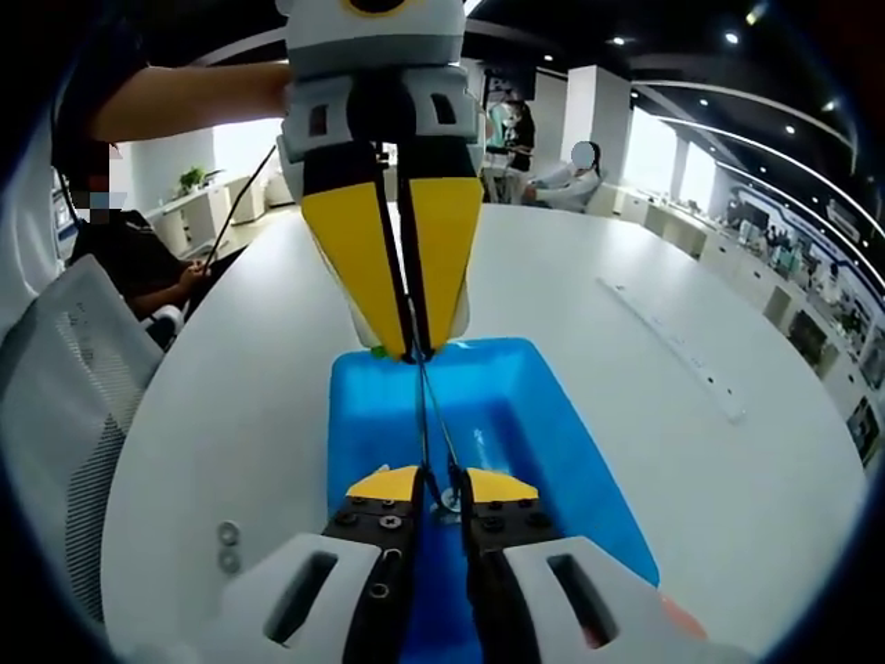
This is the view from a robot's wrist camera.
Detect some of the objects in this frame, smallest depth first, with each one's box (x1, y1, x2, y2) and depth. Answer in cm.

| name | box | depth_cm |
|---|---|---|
| small metal nut | [527, 512, 552, 528] | 6.8 |
| small metal nut | [481, 516, 505, 533] | 7.0 |
| blue plastic tray | [328, 339, 660, 664] | 19.7 |
| white cabinet | [620, 194, 649, 225] | 234.7 |

